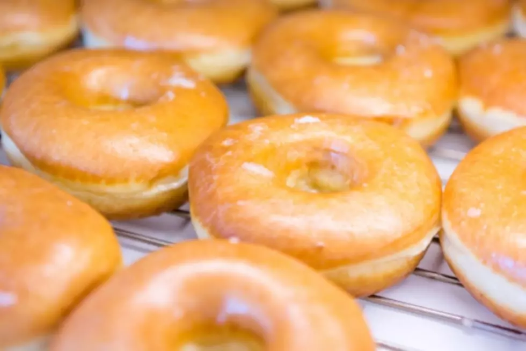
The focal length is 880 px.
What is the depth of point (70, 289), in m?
0.29
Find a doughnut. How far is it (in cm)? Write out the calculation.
Position in the image: (321, 195)
Edges: (190, 167), (437, 219)
Span in the image = sqrt((437 - 190)^2 + (219 - 167)^2) = 252 px
Physical span: about 9.3 cm
Distance from the camera = focal length * physical span / span in the image = 880 * 9.3 / 252 = 32.5 cm
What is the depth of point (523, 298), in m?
0.30
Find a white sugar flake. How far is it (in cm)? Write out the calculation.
Position in the image: (257, 169)
Edges: (242, 164), (273, 174)
Span in the image = sqrt((273 - 242)^2 + (174 - 164)^2) = 33 px
Physical span: about 1.2 cm
Distance from the camera = focal length * physical span / span in the image = 880 * 1.2 / 33 = 32.0 cm
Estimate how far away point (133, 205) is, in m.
0.35
